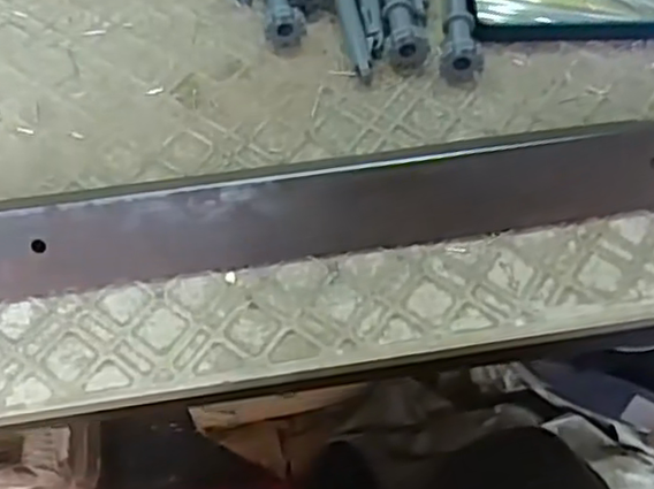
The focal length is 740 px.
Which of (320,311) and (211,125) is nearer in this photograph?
(320,311)

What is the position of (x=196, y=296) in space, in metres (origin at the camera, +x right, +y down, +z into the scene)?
(-0.053, 0.021, 0.301)

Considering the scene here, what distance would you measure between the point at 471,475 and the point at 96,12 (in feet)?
1.214

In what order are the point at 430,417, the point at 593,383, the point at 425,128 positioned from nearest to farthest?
the point at 425,128 → the point at 593,383 → the point at 430,417

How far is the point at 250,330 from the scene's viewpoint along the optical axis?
11.55 inches

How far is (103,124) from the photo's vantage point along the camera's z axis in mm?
344

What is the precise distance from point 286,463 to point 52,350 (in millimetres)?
748

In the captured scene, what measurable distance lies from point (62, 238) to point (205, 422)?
75.7cm

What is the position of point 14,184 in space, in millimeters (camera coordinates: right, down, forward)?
(-139, -27, 328)

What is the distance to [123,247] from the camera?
0.986ft

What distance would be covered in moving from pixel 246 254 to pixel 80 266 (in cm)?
6.8

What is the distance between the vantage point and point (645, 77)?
1.164ft

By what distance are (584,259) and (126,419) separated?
2.725 feet

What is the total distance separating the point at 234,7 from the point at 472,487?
1.106 feet

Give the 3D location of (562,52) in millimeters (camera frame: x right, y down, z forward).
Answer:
(117, -96, 363)

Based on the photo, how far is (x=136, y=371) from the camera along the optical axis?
285mm

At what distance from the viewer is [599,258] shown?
308 millimetres

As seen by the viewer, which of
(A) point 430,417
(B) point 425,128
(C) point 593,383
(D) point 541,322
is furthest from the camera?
(A) point 430,417

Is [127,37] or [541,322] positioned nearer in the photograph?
[541,322]

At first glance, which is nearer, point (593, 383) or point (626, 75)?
point (626, 75)

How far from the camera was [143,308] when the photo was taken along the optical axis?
0.299 meters

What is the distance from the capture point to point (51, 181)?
0.329 metres

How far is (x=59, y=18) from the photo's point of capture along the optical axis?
0.379m
